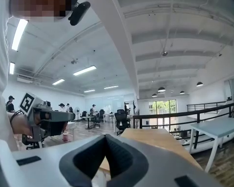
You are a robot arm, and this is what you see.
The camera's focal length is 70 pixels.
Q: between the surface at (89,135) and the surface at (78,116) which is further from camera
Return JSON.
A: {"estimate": "surface at (78,116)"}
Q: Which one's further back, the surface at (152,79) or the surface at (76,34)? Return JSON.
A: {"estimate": "surface at (152,79)"}
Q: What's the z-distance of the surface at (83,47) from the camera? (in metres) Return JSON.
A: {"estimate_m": 2.61}
